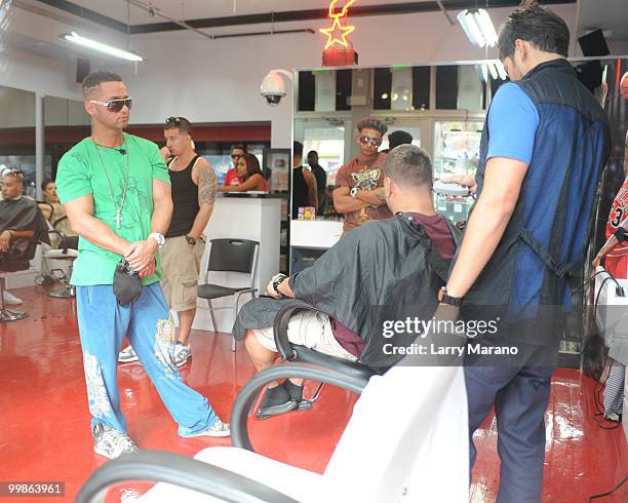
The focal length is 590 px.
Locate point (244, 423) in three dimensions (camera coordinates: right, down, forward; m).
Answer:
(-0.18, 0.44, 1.53)

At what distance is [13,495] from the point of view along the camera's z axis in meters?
2.14

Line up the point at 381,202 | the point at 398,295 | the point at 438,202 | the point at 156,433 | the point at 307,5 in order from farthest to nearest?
1. the point at 307,5
2. the point at 438,202
3. the point at 381,202
4. the point at 156,433
5. the point at 398,295

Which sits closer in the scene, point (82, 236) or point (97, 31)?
point (82, 236)

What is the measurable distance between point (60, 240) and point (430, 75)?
4612 millimetres

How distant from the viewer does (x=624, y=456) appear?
259 cm

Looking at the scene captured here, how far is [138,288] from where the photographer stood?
2324 millimetres

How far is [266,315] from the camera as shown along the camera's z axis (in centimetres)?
247

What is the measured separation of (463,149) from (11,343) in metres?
3.80

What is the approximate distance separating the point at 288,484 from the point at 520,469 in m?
0.70

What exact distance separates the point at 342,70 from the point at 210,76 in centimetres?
481

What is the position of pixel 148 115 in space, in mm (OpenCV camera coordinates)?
(-2740, -2248, 9766)

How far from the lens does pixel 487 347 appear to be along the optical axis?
1.51 meters

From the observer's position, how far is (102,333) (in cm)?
237

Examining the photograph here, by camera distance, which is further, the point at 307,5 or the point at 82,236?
the point at 307,5

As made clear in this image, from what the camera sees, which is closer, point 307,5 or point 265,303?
point 265,303

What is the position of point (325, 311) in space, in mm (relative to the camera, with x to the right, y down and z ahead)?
(43, 221, 2176)

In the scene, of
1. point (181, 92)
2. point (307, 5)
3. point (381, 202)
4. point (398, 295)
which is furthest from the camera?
point (181, 92)

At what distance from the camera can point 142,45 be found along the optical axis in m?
9.66

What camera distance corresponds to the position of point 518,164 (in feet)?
4.58

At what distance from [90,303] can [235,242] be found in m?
2.36

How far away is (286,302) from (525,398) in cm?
104

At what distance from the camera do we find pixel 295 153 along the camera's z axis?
5.05 meters
